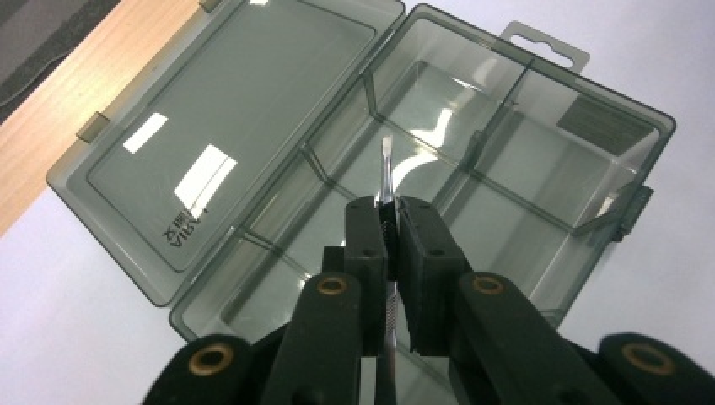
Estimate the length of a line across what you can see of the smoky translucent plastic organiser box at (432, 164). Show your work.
Real size: about 31.9 cm
Edges: (51, 179), (656, 156)
Apparent size = sqrt((656 - 51)^2 + (179 - 156)^2) = 605 px
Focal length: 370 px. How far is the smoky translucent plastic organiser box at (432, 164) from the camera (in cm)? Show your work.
Depth = focal length * real size / apparent size = 370 * 31.9 / 605 = 19.5 cm
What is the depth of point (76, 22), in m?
1.205
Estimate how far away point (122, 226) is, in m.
0.212
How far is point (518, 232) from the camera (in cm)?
18.7
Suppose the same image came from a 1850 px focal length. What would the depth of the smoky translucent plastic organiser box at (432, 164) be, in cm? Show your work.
Depth = focal length * real size / apparent size = 1850 * 31.9 / 605 = 97.5 cm
